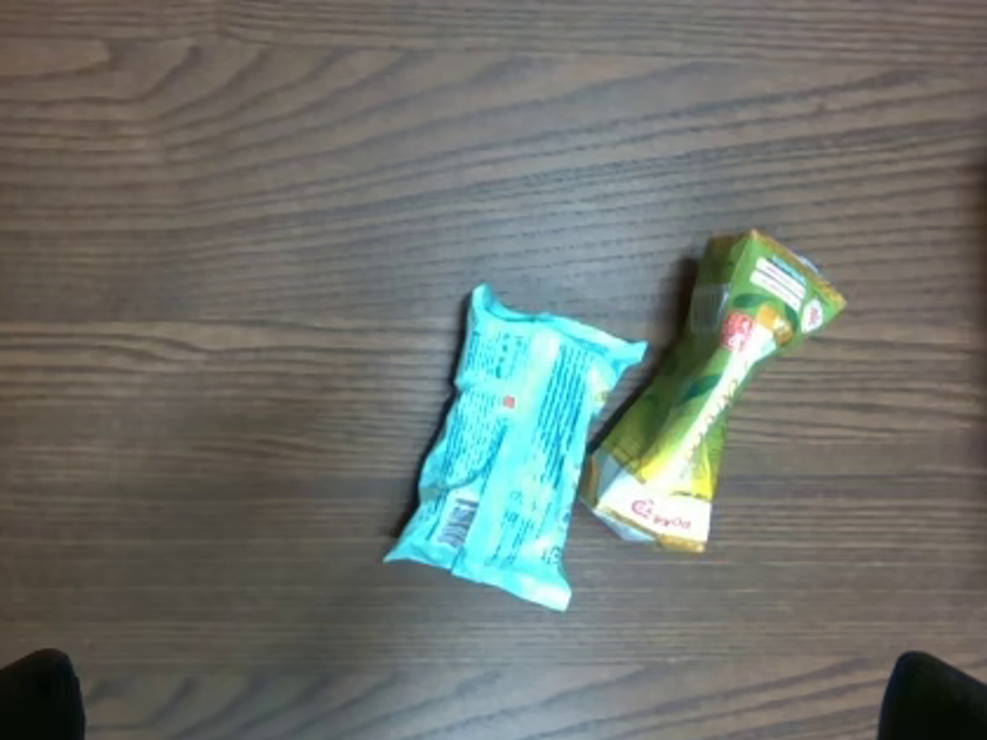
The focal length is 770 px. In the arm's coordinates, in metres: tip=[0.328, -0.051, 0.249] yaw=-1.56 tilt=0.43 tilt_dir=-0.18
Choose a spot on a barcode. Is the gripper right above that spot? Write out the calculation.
Barcode: pixel (461, 515)
Where the gripper would land: (416, 483)
Offset right in the picture ≈ 0.019 m
Offset up in the picture ≈ -0.012 m
Picture right, in the arm's axes = (cos(yaw), sin(yaw)) = (cos(-1.56), sin(-1.56)) = (0.011, -1.000)
Picture up, in the arm's axes = (-sin(yaw), cos(yaw)) = (1.000, 0.011)
Move = offset right * picture right + offset up * picture up = 0.019 * (0.011, -1.000) + (-0.012) * (1.000, 0.011) = (-0.012, -0.019) m
New position = tip + move = (0.328, -0.051) + (-0.012, -0.019) = (0.316, -0.070) m
Length of the move = sqrt((-0.012)^2 + (-0.019)^2) = 0.022 m
Lined up (within 0.02 m)? 0.022 >= 0.02, so no
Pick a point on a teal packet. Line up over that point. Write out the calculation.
Teal packet: pixel (541, 372)
Where the gripper would land: (416, 483)
Offset right in the picture ≈ 0.052 m
Offset up in the picture ≈ 0.049 m
Picture right, in the arm's axes = (cos(yaw), sin(yaw)) = (cos(-1.56), sin(-1.56)) = (0.011, -1.000)
Picture up, in the arm's axes = (-sin(yaw), cos(yaw)) = (1.000, 0.011)
Move = offset right * picture right + offset up * picture up = 0.052 * (0.011, -1.000) + 0.049 * (1.000, 0.011) = (0.050, -0.051) m
New position = tip + move = (0.328, -0.051) + (0.050, -0.051) = (0.378, -0.102) m
Length of the move = sqrt(0.050^2 + (-0.051)^2) = 0.071 m
Lined up before the move (within 0.02 m)? 0.071 >= 0.02, so no
